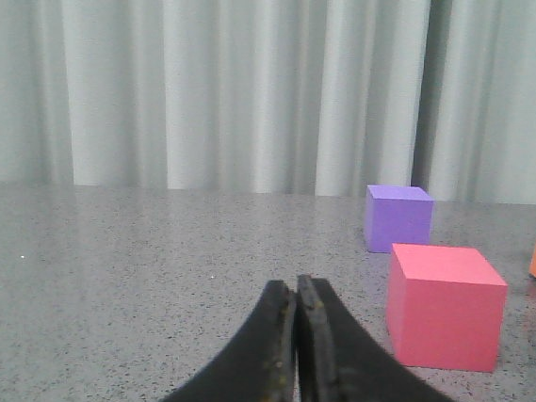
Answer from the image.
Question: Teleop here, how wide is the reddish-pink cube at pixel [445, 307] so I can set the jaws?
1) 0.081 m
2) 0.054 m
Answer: 1

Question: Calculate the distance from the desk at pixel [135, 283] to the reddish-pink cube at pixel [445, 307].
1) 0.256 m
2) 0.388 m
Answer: 1

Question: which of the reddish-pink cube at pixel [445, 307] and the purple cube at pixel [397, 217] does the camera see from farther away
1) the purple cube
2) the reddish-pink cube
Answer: 1

